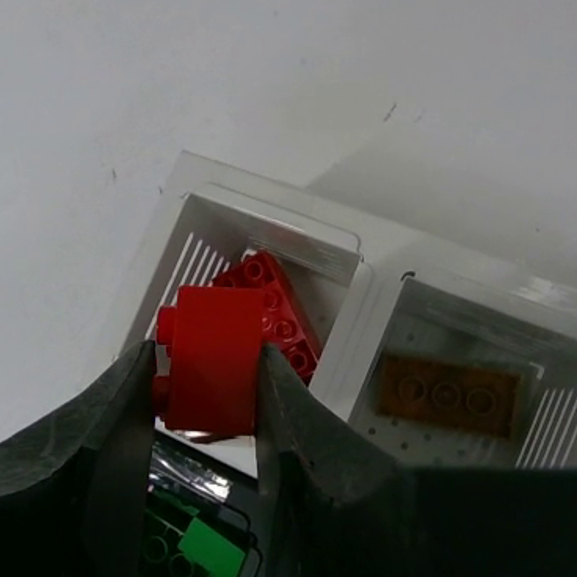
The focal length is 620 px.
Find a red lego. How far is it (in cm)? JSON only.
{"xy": [209, 334], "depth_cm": 13.9}
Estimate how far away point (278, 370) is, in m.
0.122
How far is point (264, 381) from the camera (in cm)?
12.3
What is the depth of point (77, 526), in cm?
7.1
